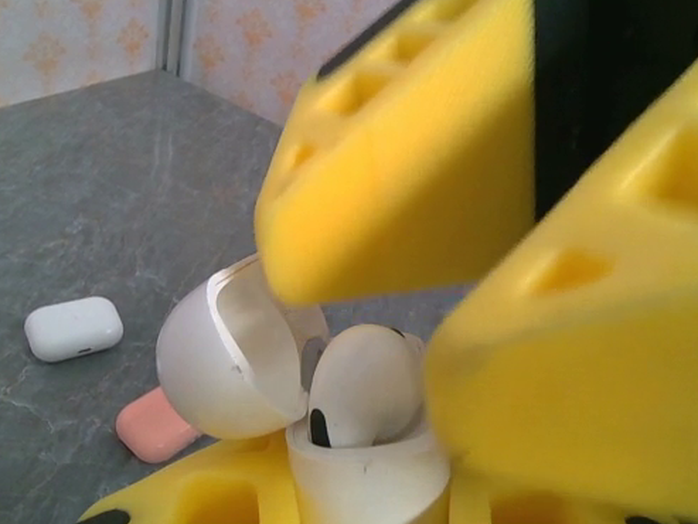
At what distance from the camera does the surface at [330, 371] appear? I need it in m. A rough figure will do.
About 0.07 m.
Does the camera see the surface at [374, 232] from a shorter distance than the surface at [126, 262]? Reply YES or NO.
YES.
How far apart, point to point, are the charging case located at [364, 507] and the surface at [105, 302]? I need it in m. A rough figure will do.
About 0.40 m.
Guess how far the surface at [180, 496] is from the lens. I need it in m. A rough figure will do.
About 0.07 m.
